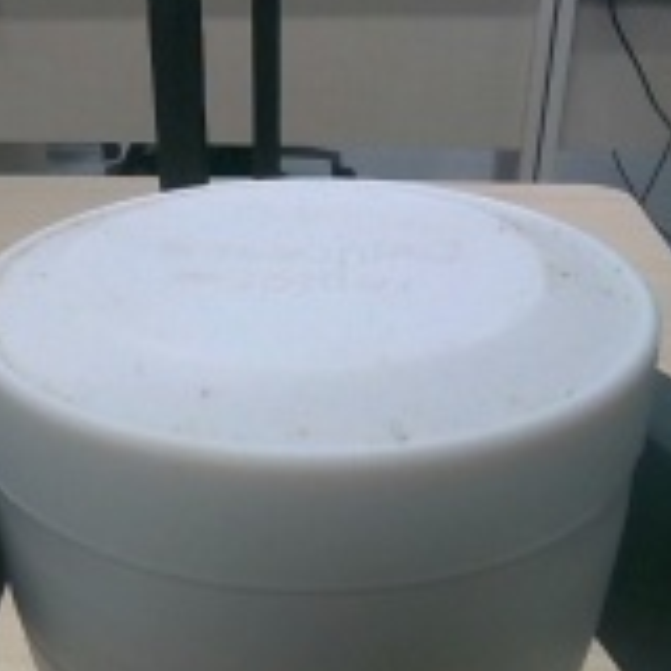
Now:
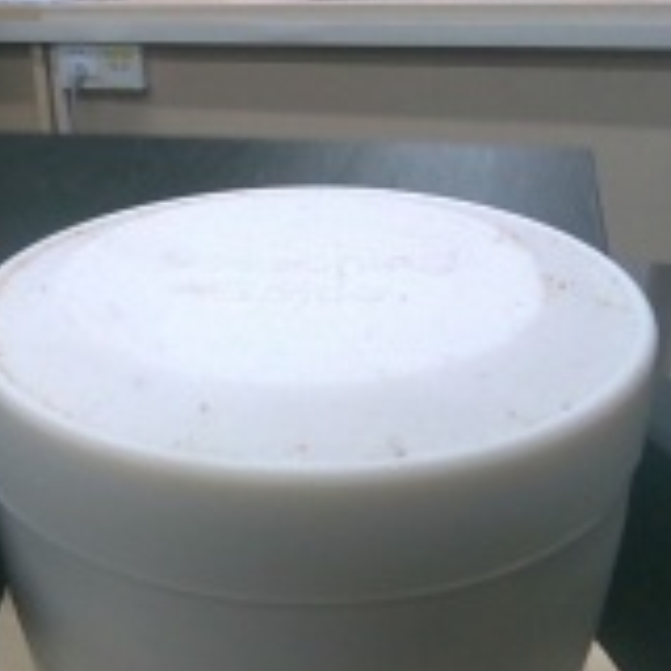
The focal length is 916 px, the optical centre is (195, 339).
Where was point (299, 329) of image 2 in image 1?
moved
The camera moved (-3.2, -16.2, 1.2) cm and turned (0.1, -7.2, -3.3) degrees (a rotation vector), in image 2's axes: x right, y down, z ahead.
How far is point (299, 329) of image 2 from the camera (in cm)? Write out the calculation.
Same point in image 1: it moved, so can't triangulate
Depth by eye ≈ 6.7 cm
